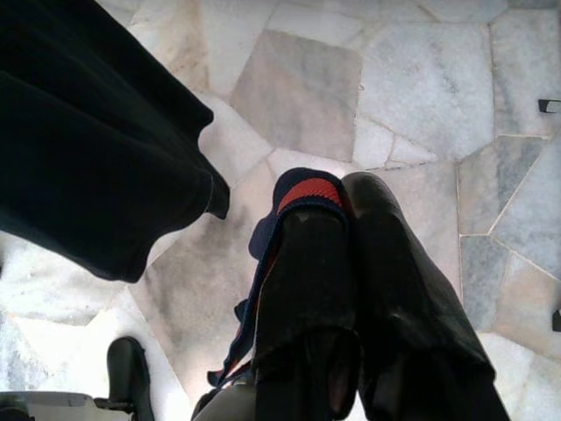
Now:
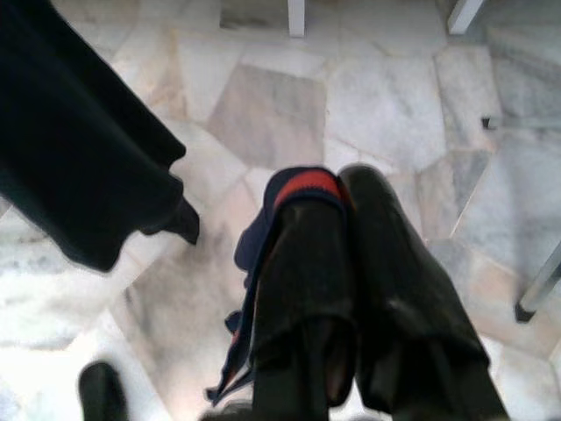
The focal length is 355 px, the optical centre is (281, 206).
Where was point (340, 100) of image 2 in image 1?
[377, 74]
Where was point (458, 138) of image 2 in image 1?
[509, 122]
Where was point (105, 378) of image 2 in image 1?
[125, 356]
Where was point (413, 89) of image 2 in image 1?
[461, 63]
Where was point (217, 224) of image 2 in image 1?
[238, 208]
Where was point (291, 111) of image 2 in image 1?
[321, 86]
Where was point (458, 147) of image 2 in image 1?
[508, 133]
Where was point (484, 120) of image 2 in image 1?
[541, 102]
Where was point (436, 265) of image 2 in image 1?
on the gripper
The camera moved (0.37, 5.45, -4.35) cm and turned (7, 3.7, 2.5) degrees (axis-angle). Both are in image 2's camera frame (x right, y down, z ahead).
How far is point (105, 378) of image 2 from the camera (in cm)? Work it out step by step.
Same point in image 1: (125, 356)
Lens distortion: small
Without the rotation = (125, 356) rotated by (-7, -3.7, -2.5) degrees = (94, 424)
Shift in y = 424 - 378 = 46 px
Pixels from centre = 424 - 206 = 218 px
Depth = (focal length · move down - pixels from centre · move ahead) / shift = (355 · 5.45 - 218 · (-4.35)) / 46 = (1934.75 - (-948.3)) / 46 = 2883.05 / 46 = 62.7 cm
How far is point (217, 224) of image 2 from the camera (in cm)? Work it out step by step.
Same point in image 1: (238, 208)
Lens distortion: small
Without the rotation = (238, 208) rotated by (-7, -3.7, -2.5) degrees = (215, 254)
Shift in y = 254 - 224 = 30 px
Pixels from centre = 254 - 206 = 48 px
Depth = (focal length · move down - pixels from centre · move ahead) / shift = (355 · 5.45 - 48 · (-4.35)) / 30 = (1934.75 - (-208.8)) / 30 = 2143.55 / 30 = 71.5 cm
